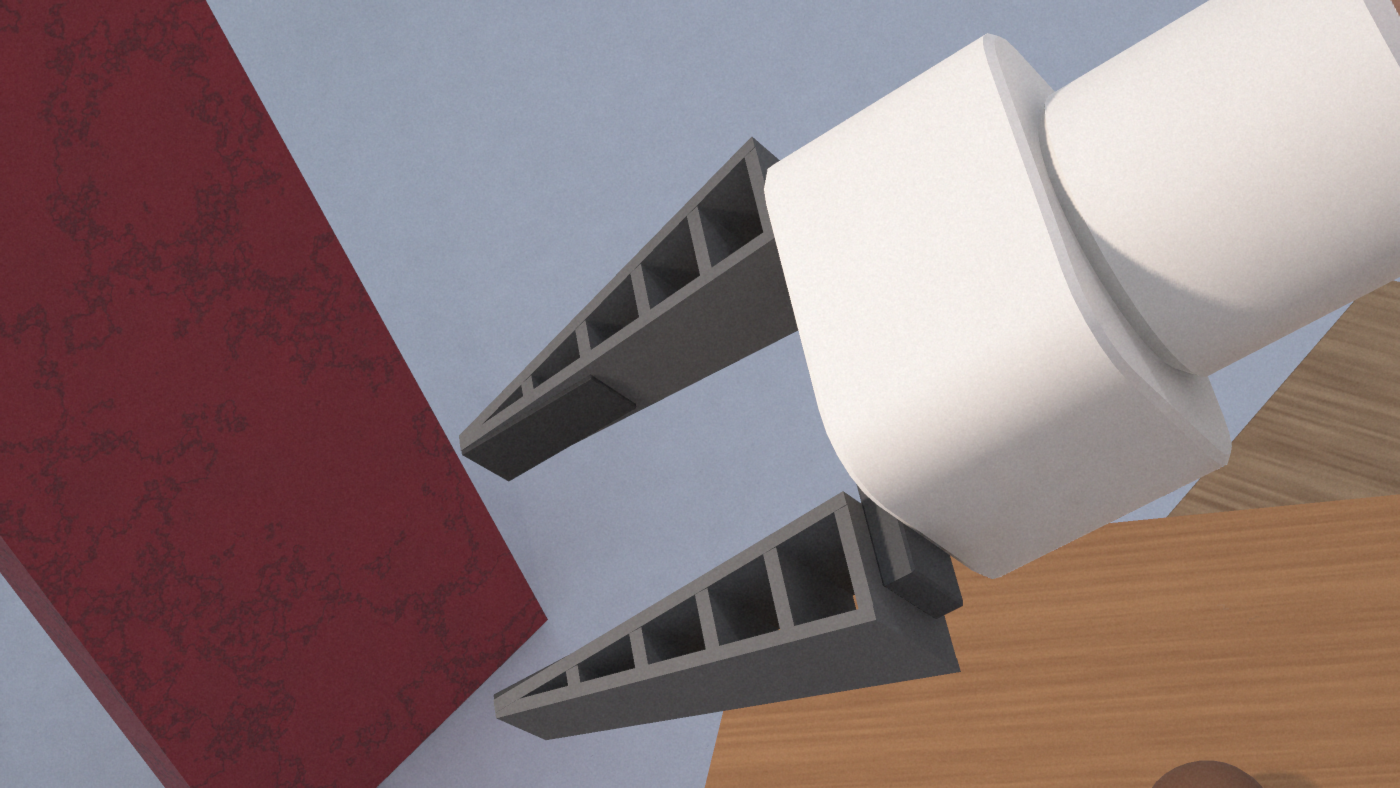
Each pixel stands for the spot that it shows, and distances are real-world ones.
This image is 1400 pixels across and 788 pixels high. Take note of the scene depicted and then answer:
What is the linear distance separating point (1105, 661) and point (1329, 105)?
1.415 feet

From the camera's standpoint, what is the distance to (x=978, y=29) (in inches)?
110.80

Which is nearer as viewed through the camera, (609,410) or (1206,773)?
(609,410)

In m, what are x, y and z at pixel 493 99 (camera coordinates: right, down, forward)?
(-0.306, -0.436, 3.130)

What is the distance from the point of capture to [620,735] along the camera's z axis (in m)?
2.048

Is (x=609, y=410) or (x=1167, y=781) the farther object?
(x=1167, y=781)

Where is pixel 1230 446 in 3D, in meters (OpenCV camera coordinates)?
(0.085, 0.008, 0.339)

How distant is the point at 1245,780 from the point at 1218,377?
158.3cm

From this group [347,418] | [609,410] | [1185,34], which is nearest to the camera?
[1185,34]

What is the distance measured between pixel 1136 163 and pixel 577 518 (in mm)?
2027

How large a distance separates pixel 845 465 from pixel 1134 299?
1.96 inches

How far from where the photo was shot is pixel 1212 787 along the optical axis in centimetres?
60.6

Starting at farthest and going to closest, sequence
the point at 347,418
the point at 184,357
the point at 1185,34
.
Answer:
the point at 347,418 → the point at 184,357 → the point at 1185,34

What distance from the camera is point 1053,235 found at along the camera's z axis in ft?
1.019

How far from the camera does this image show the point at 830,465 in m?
2.245

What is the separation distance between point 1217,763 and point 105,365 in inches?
52.59

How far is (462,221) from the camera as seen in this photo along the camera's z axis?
2891 millimetres

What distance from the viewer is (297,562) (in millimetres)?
1965

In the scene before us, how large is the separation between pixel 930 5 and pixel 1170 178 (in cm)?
265.6

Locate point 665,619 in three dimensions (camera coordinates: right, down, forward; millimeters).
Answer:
(-6, 38, 352)

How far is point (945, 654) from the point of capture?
0.337 meters

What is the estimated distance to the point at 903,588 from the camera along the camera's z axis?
1.082ft
